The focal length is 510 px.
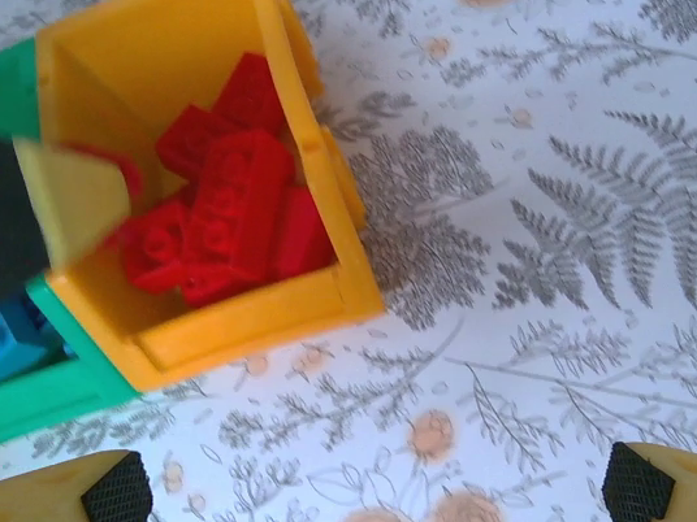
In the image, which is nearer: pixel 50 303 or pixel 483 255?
pixel 50 303

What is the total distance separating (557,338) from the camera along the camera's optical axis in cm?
21.7

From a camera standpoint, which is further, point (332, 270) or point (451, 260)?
point (451, 260)

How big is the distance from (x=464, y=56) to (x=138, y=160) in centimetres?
18.9

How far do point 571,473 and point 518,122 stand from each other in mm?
167

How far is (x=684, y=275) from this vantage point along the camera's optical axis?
0.690ft

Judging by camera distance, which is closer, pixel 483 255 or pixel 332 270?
pixel 332 270

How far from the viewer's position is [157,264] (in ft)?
0.777

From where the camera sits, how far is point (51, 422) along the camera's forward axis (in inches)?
9.52

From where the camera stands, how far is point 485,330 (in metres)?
0.228

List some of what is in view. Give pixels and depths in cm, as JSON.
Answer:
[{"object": "flowered table", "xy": [575, 226], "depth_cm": 23.1}, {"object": "green bin", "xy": [29, 401], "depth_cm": 23.9}]

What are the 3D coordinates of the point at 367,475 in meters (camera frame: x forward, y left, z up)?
(0.222, -0.008, -0.096)

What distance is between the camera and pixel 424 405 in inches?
8.85

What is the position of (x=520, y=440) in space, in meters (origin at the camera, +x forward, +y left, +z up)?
(0.209, -0.073, -0.076)

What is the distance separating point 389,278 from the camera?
249 millimetres

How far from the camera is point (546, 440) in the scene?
20.6 centimetres

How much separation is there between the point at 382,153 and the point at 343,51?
0.248 ft

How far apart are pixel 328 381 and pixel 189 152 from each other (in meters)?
0.134
